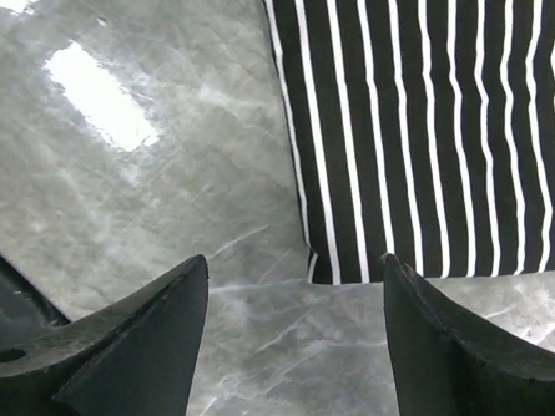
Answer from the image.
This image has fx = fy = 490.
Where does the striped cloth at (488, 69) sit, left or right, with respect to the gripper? It's right for the striped cloth at (488, 69).
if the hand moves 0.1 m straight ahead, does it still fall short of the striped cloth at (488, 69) Nope
